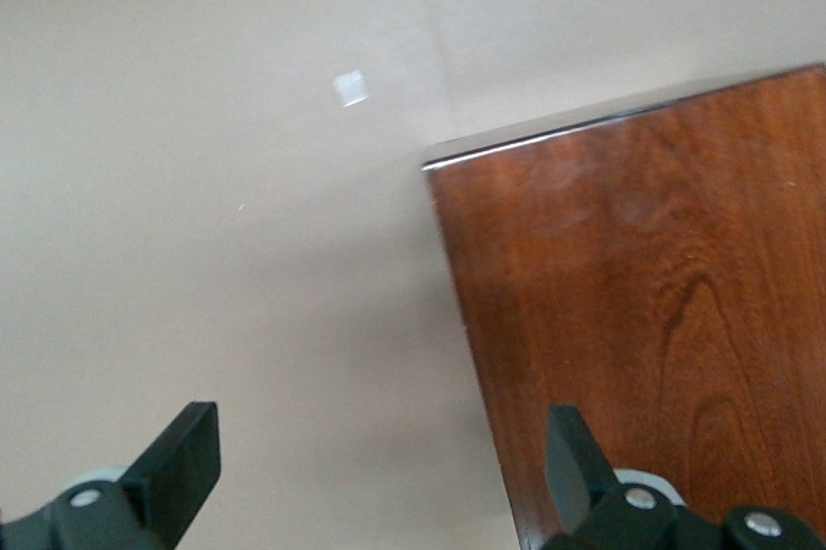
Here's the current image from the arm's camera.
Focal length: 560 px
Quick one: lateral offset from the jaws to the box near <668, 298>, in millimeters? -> right: 175 mm
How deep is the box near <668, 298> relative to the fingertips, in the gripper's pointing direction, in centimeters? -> 19.8 cm
